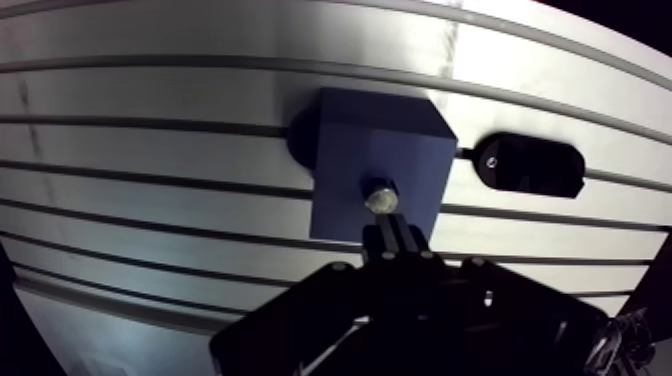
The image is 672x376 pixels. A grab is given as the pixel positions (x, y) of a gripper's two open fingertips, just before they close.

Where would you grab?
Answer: [[531, 206], [538, 119]]

